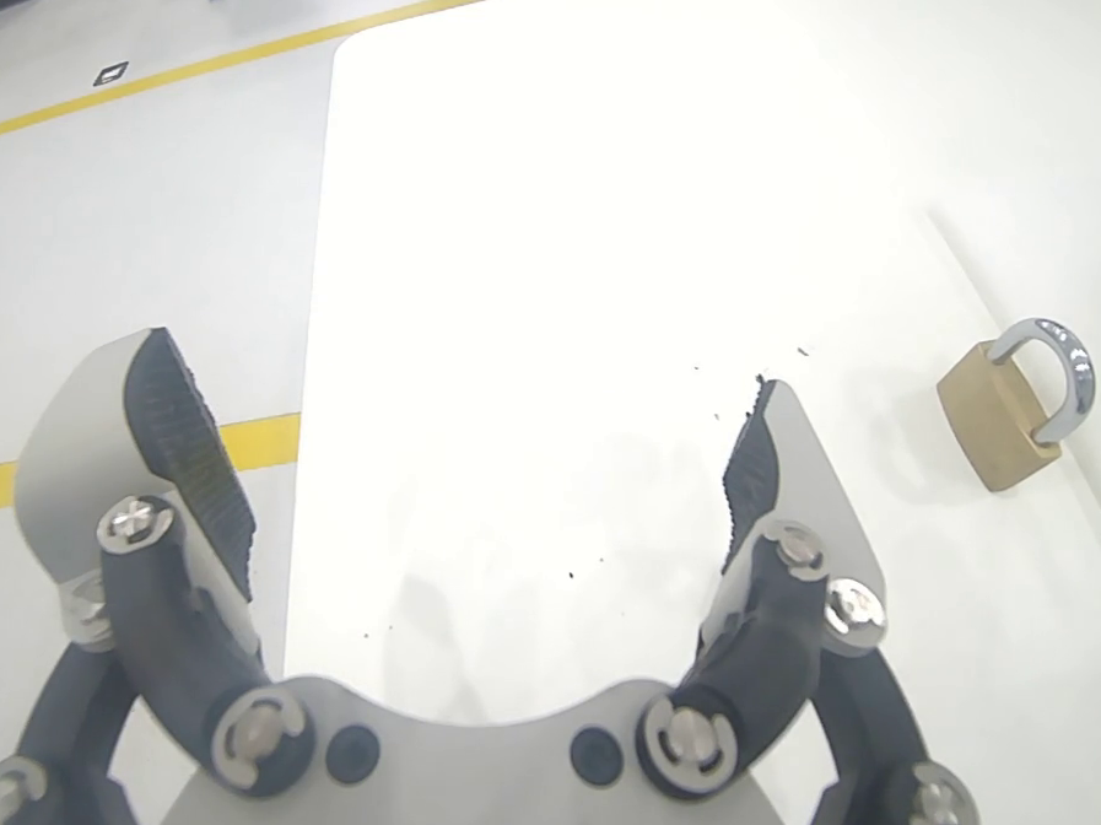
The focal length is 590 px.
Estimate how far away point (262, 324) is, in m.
1.229
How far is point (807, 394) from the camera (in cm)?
23.6
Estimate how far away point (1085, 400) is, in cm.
17.0
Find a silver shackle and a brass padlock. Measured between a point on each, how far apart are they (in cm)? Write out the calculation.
Silver shackle: pixel (1074, 409), depth ≈ 17.2 cm
Brass padlock: pixel (1009, 436), depth ≈ 18.9 cm
Gap in the image plane ≈ 1.2 cm
Depth gap = 18.9 - 17.2 = 1.7 cm
Total distance = sqrt(gap in the image plane^2 + depth gap^2) = sqrt(1.2^2 + 1.7^2) = 2.1 cm
